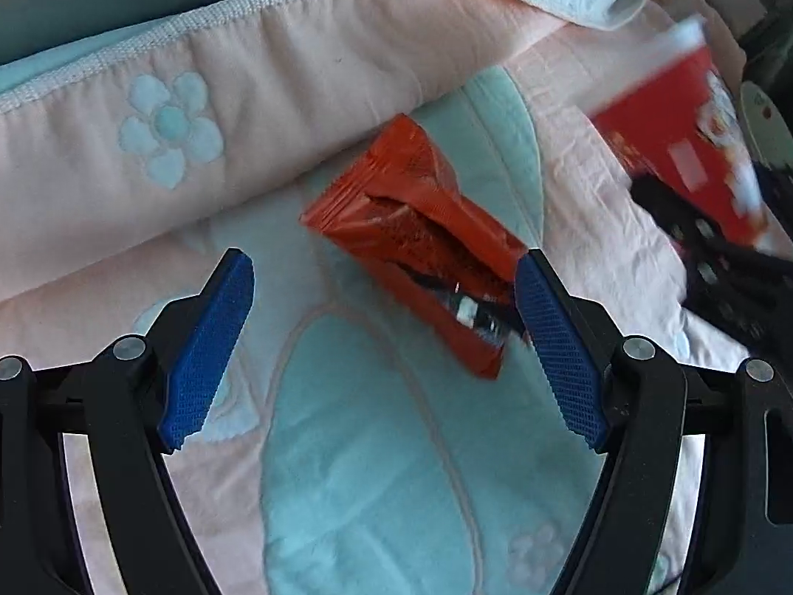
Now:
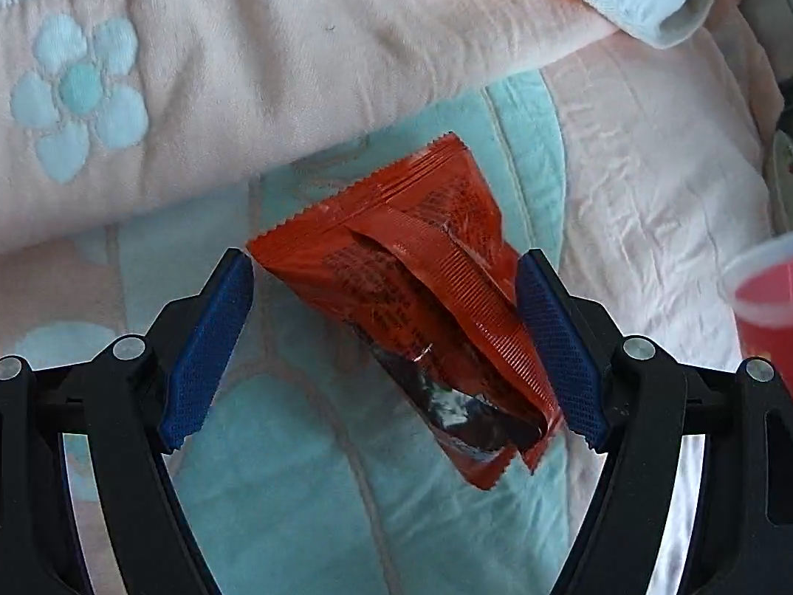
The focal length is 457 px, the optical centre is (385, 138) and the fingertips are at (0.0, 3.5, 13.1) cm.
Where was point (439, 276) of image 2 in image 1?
[444, 216]
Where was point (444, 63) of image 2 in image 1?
[424, 73]
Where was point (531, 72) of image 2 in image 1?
[496, 69]
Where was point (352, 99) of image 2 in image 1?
[362, 107]
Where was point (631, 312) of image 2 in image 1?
[615, 248]
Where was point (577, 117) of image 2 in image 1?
[541, 99]
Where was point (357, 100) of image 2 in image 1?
[366, 107]
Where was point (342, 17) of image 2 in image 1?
[346, 50]
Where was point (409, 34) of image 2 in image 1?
[394, 55]
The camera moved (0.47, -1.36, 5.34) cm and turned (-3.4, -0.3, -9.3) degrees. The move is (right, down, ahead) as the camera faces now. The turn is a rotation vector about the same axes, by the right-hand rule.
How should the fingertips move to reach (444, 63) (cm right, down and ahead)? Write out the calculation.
Match in image 1: (424, 73)
Lens distortion: small
Without the rotation = (424, 73) rotated by (3.4, 0.3, 9.3) degrees = (439, 53)
Disparity in y = 53 - 63 = -10 px
Pixels from centre = 53 - 138 = -85 px
Depth = (focal length * move down - pixels from centre * move ahead) / disparity = (457 * (-1.36) - (-85) * 5.34) / (-10) = (-621.52 - (-453.9)) / (-10) = -167.62 / (-10) = 16.8 cm
Right of the camera = (x - centre x) * depth / focal length = (444 - 385) * 16.8 / 457 = 2.2 cm
Down from the camera = (y - centre y) * depth / focal length = (63 - 138) * 16.8 / 457 = -2.8 cm
Offset = (right, down, depth) - fingertips = (2.2, -2.8, 16.8) - (0.0, 3.5, 13.1) = (2.2, -6.3, 3.7) cm
Would the fingertips close on that exact spot? no
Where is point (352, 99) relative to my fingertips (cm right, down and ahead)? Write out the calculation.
Match in image 1: (362, 107)
Lens distortion: small
Without the rotation = (362, 107) rotated by (3.4, 0.3, 9.3) degrees = (372, 77)
Disparity in y = 77 - 99 = -22 px
Pixels from centre = 77 - 138 = -61 px
Depth = (focal length * move down - pixels from centre * move ahead) / disparity = (457 * (-1.36) - (-61) * 5.34) / (-22) = (-621.52 - (-325.74)) / (-22) = -295.78 / (-22) = 13.4 cm
Right of the camera = (x - centre x) * depth / focal length = (352 - 385) * 13.4 / 457 = -1.0 cm
Down from the camera = (y - centre y) * depth / focal length = (99 - 138) * 13.4 / 457 = -1.1 cm
Offset = (right, down, depth) - fingertips = (-1.0, -1.1, 13.4) - (0.0, 3.5, 13.1) = (-1.0, -4.6, 0.3) cm
Would the fingertips close on that exact spot? no
